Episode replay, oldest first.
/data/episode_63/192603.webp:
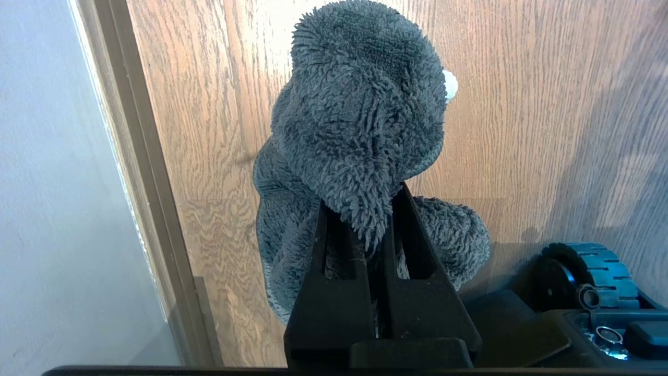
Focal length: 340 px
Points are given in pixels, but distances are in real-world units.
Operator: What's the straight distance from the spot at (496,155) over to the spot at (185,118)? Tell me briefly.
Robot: 17.3 inches
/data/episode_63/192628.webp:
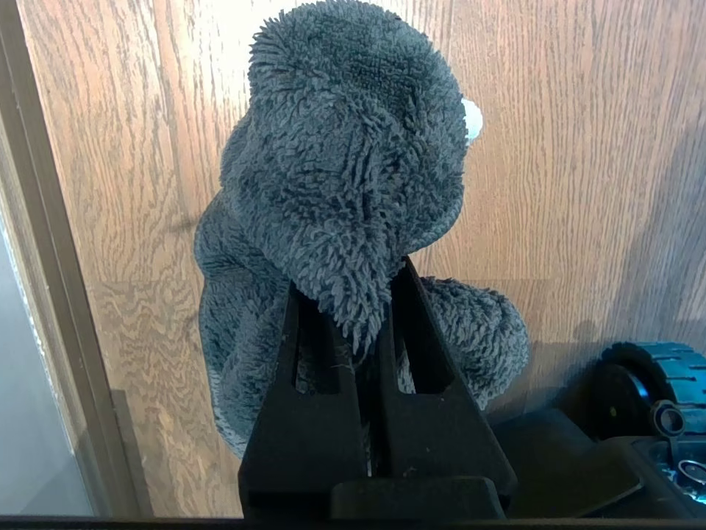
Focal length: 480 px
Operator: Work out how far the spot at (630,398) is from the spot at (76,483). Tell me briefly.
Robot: About 22.9 inches, straight-line.
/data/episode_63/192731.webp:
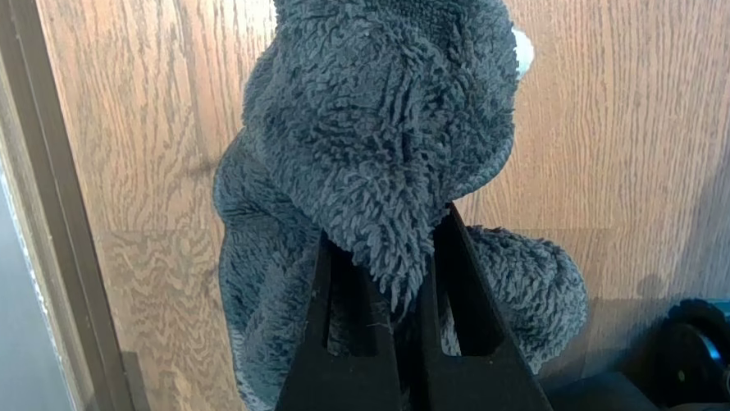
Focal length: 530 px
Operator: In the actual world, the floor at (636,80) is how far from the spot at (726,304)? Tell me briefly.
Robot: 8.6 inches
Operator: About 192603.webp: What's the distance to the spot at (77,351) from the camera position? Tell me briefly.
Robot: Its depth is about 14.1 inches.
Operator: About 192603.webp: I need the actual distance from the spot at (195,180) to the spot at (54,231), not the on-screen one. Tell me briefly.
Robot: Estimated: 7.8 inches.
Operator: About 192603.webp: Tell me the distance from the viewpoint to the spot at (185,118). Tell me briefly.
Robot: Roughly 18.4 inches from the viewpoint.
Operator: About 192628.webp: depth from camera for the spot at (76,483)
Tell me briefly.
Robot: 19.5 inches.
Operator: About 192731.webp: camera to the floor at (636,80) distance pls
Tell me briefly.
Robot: Roughly 18.4 inches.
